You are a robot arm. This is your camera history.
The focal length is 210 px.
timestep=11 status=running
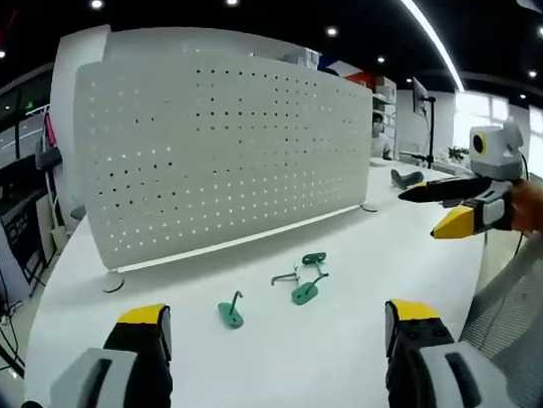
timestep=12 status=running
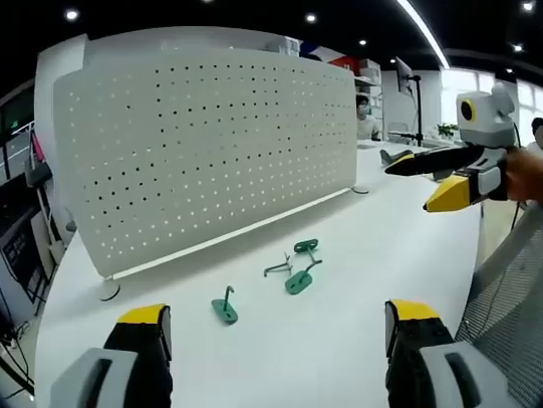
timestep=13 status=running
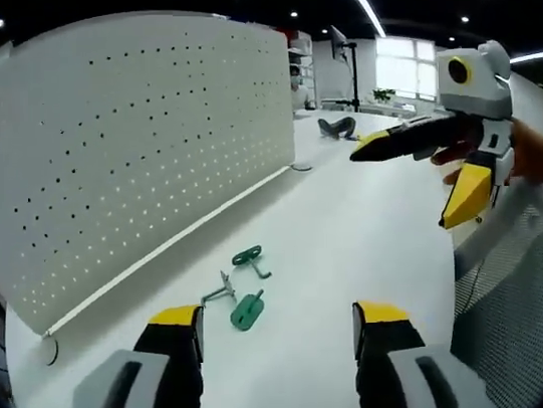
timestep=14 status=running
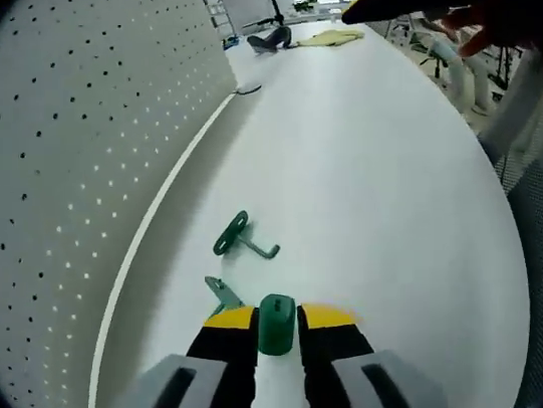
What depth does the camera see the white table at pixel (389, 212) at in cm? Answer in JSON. {"result_cm": 15.7}
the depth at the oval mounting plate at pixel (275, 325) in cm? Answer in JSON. {"result_cm": 11.8}
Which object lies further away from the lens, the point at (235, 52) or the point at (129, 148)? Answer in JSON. {"result": "point at (235, 52)"}
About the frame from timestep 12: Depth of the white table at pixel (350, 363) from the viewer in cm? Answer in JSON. {"result_cm": 16.1}
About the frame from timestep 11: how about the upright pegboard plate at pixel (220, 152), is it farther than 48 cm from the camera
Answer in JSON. {"result": false}
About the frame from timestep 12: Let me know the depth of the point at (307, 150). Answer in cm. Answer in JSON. {"result_cm": 48.4}
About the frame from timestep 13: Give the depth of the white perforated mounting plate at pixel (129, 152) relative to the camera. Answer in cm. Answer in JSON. {"result_cm": 23.5}
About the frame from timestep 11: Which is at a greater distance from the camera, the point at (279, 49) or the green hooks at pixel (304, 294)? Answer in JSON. {"result": "point at (279, 49)"}
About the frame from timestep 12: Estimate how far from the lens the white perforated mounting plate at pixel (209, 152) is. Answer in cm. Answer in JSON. {"result_cm": 35.5}
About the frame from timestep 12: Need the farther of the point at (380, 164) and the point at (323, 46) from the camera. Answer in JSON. {"result": "point at (323, 46)"}
